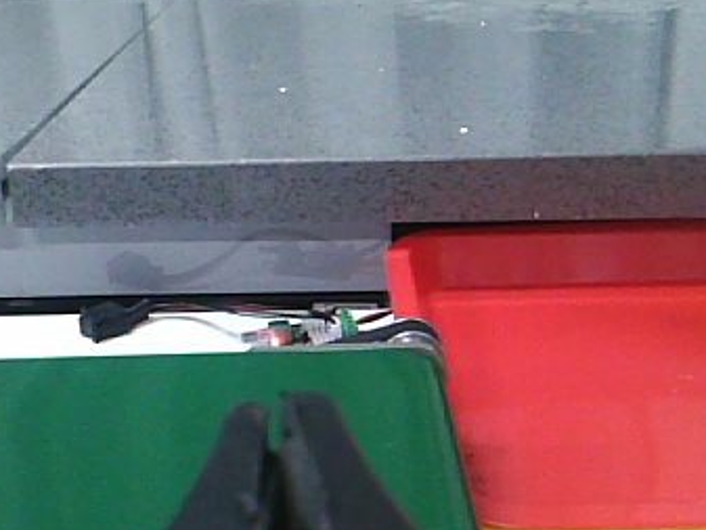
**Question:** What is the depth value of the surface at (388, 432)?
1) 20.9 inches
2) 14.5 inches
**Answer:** 2

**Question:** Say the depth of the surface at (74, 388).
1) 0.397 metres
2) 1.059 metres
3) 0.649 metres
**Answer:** 1

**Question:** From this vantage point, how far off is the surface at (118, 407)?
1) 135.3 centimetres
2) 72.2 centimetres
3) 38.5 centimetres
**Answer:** 3

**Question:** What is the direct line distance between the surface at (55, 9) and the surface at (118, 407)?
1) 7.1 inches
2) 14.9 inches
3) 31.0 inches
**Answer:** 3

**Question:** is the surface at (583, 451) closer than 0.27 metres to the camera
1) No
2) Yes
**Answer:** 1

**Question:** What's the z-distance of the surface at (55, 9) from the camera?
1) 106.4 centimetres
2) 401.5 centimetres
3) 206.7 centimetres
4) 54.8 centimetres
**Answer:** 1

